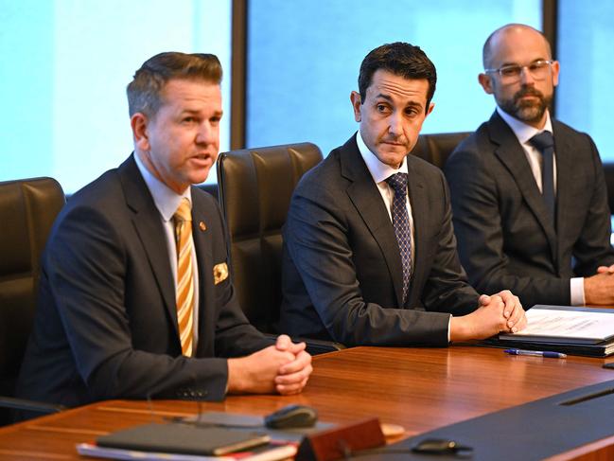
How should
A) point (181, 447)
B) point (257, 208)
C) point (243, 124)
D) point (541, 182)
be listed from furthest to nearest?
point (243, 124), point (541, 182), point (257, 208), point (181, 447)

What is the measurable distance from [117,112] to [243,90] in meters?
1.29

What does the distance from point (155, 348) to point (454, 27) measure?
19.4ft

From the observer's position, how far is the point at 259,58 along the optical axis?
8426mm

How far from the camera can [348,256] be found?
16.7 ft

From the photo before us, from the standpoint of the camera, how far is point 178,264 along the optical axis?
4.07m

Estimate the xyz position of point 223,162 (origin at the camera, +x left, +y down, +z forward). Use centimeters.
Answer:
(25, -21, 530)

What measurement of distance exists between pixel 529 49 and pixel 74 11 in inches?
69.8

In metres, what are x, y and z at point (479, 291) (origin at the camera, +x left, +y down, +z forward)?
(-0.61, 0.21, 6.21)

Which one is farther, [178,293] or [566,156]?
[566,156]

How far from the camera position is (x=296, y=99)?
8642 millimetres

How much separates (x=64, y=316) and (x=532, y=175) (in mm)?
2998

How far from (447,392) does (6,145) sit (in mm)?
3063

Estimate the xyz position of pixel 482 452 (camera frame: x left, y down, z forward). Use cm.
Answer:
(-32, 40, 319)

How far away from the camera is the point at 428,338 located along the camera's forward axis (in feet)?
15.3

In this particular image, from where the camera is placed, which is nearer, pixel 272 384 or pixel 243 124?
pixel 272 384

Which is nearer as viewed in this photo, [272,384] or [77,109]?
[272,384]

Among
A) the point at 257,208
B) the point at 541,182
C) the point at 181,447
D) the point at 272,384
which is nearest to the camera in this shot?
the point at 181,447

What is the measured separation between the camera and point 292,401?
3738 millimetres

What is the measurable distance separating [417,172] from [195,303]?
1.45 meters

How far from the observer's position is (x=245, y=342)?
442 cm

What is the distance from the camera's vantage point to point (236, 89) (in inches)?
329

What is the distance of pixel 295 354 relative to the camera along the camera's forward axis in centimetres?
396
